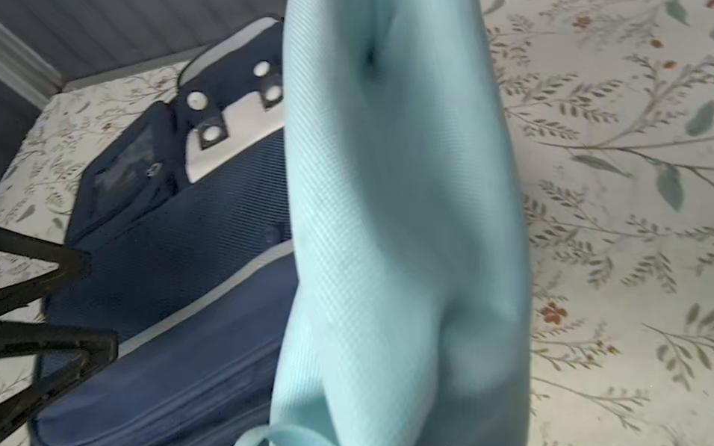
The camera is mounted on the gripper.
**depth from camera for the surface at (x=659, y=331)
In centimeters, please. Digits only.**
29.2

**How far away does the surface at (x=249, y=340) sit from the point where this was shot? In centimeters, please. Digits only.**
28.6

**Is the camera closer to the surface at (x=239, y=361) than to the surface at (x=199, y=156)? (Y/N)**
Y

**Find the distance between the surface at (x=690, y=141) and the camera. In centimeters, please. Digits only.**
33.2

